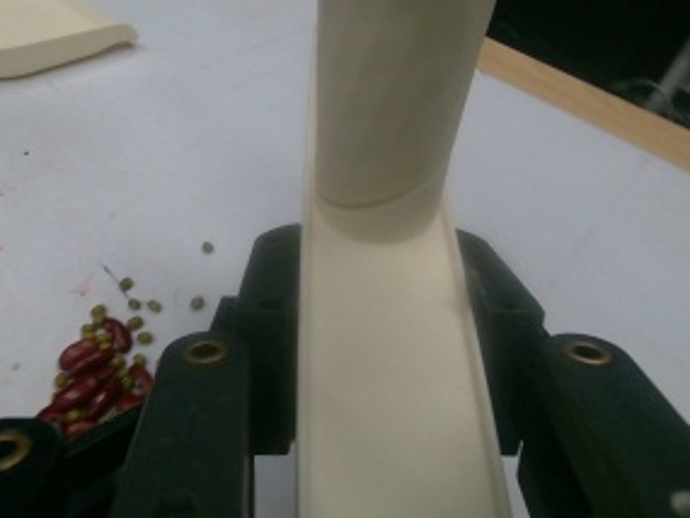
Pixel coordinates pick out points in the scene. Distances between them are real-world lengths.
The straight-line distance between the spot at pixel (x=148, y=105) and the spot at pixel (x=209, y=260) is 0.121 m.
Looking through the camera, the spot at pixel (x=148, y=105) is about 0.289 m away.
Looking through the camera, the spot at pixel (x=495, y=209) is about 0.275 m away.
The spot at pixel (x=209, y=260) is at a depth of 0.222 m.
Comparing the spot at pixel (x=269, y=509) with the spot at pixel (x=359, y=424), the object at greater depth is the spot at pixel (x=269, y=509).
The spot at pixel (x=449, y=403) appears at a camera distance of 0.076 m.
